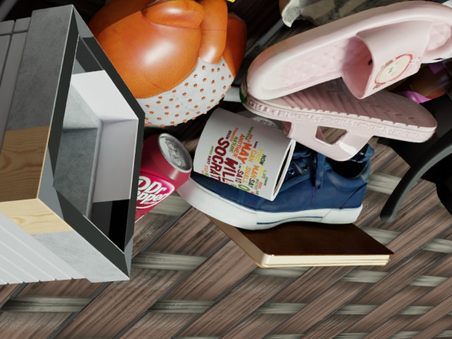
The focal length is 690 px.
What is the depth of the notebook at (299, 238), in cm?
87.9
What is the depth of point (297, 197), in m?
0.782
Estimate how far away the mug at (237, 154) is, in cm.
75.3
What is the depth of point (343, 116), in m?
0.713
